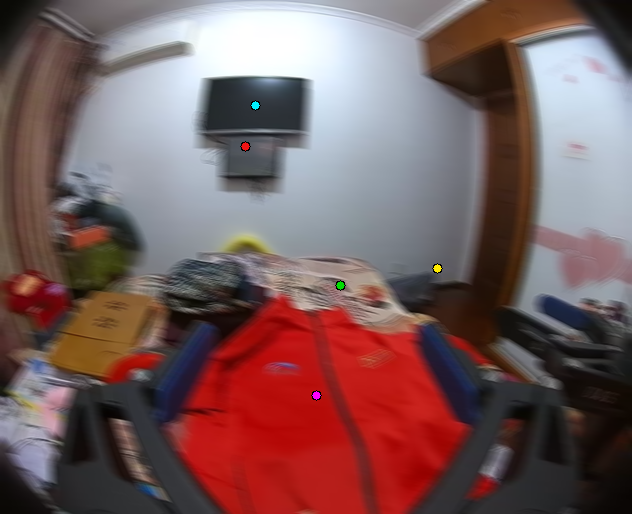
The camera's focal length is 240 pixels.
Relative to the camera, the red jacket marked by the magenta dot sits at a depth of 1.3 feet.
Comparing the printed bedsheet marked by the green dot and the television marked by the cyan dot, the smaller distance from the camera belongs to the printed bedsheet.
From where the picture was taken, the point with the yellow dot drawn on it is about 6.9 feet away.
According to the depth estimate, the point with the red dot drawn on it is 4.7 feet from the camera.
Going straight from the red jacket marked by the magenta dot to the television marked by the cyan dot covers 5.4 feet.
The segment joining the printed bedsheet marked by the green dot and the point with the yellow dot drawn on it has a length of 5.1 feet.
